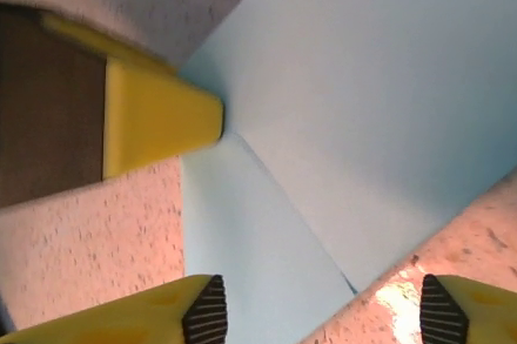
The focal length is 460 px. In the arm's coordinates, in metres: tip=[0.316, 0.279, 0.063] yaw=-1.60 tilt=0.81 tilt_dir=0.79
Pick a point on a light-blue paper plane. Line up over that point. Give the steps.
Light-blue paper plane: at (407, 54)
Spot straight below the gripper: (434, 251)
Offset right in the picture: about -0.003 m
Offset up in the picture: about 0.058 m
Picture right, in the arm's axes = (cos(yaw), sin(yaw)) = (cos(-1.60), sin(-1.60)) = (-0.029, -1.000)
Picture up, in the arm's axes = (-sin(yaw), cos(yaw)) = (1.000, -0.029)
Move = offset right * picture right + offset up * picture up = -0.003 * (-0.029, -1.000) + 0.058 * (1.000, -0.029) = (0.058, 0.001) m
New position = tip + move = (0.316, 0.279) + (0.058, 0.001) = (0.374, 0.280) m
Distance to move = sqrt(0.058^2 + 0.001^2) = 0.058 m
Lined up before the move (within 0.02 m)? 0.058 >= 0.02, so no
